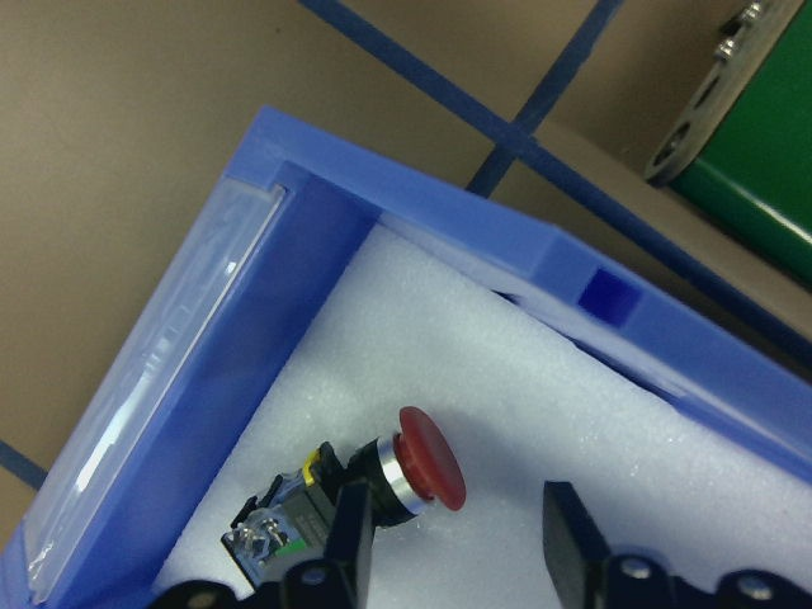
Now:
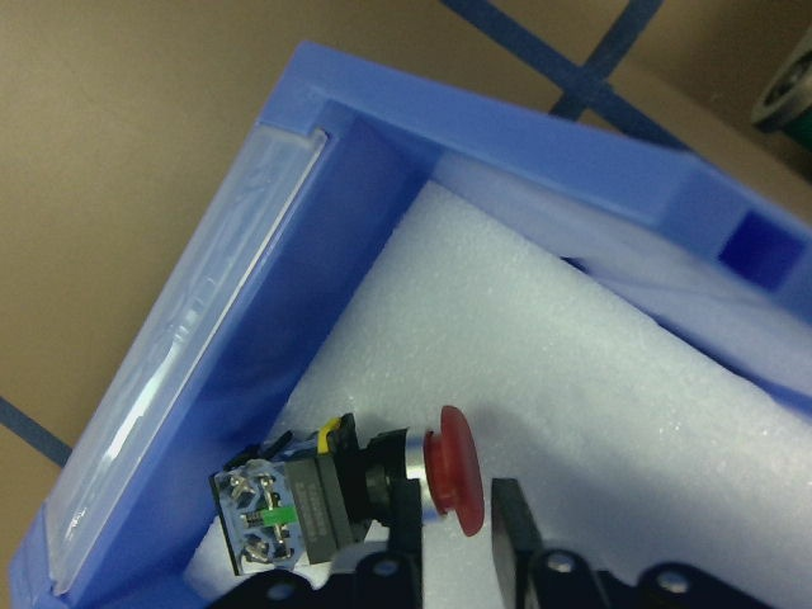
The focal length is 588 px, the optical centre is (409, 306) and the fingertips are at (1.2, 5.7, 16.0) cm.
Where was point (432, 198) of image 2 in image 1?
[380, 239]
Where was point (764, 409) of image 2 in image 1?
[669, 419]
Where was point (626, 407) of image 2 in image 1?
[551, 420]
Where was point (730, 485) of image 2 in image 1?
[642, 486]
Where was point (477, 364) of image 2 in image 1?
[421, 384]
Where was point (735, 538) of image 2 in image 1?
[648, 534]
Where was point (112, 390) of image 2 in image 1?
[85, 418]
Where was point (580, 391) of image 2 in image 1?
[511, 407]
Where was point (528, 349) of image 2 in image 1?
[465, 370]
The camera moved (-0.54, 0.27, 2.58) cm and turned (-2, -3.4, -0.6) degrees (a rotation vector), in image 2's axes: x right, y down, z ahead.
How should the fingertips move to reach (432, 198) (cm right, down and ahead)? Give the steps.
In image 1: (380, 239)
Lens distortion: small
Corrected for the turn = (380, 239) rotated by (2, 3.4, 0.6) degrees = (416, 218)
Disparity in y = 218 - 198 = 20 px
Pixels from centre = 218 - 306 = -88 px
Depth = (focal length * move down - pixels from centre * move ahead) / disparity = (588 * 0.27 - (-88) * 2.58) / 20 = (158.76 - (-227.04)) / 20 = 385.8 / 20 = 19.3 cm
Right of the camera = (x - centre x) * depth / focal length = (432 - 409) * 19.3 / 588 = 0.8 cm
Down from the camera = (y - centre y) * depth / focal length = (198 - 306) * 19.3 / 588 = -3.5 cm
Offset = (right, down, depth) - fingertips = (0.8, -3.5, 19.3) - (1.2, 5.7, 16.0) = (-0.4, -9.2, 3.3) cm
Between the fingers? no
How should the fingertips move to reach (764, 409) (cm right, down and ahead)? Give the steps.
In image 1: (669, 419)
Lens distortion: small
Corrected for the turn = (669, 419) rotated by (2, 3.4, 0.6) degrees = (709, 404)
Disparity in x = 709 - 764 = -55 px
Pixels from centre = 709 - 409 = 300 px
Depth = (focal length * move right - pixels from centre * move ahead) / disparity = (588 * (-0.54) - 300 * 2.58) / (-55) = (-317.52 - 774) / (-55) = -1091.52 / (-55) = 19.8 cm
Right of the camera = (x - centre x) * depth / focal length = (764 - 409) * 19.8 / 588 = 12.0 cm
Down from the camera = (y - centre y) * depth / focal length = (409 - 306) * 19.8 / 588 = 3.5 cm
Offset = (right, down, depth) - fingertips = (12.0, 3.5, 19.8) - (1.2, 5.7, 16.0) = (10.8, -2.2, 3.8) cm
Between the fingers? no
